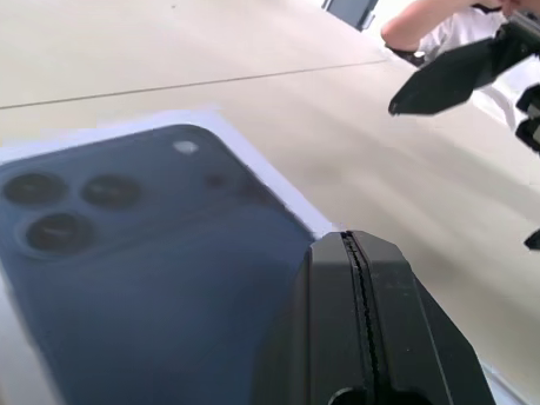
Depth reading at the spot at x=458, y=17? 0.992 m.
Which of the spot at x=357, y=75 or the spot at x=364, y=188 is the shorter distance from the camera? The spot at x=364, y=188.
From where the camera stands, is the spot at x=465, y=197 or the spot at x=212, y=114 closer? The spot at x=212, y=114.
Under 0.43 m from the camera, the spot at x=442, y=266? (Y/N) Y.
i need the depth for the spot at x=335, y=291 0.071 m.
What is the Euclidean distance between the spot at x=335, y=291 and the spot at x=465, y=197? 0.283 m.
